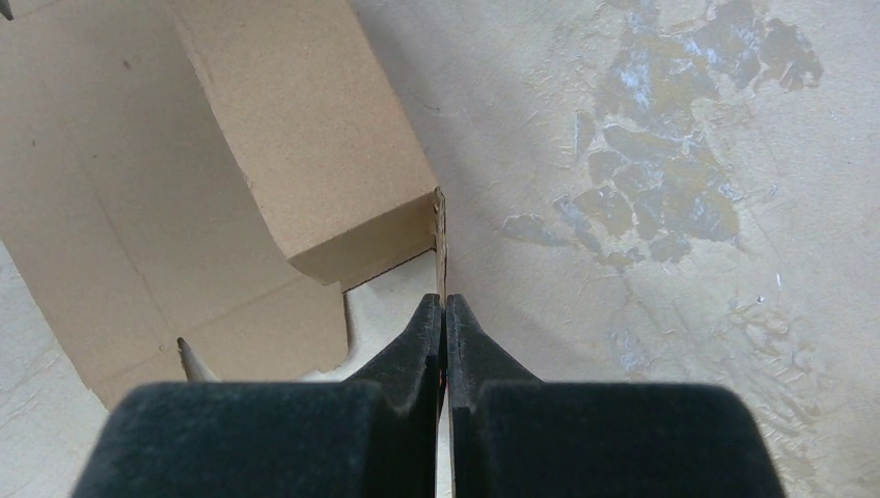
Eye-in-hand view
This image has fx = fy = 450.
Q: After going 4 cm forward, am I still short of the cardboard located at column 150, row 259?
A: yes
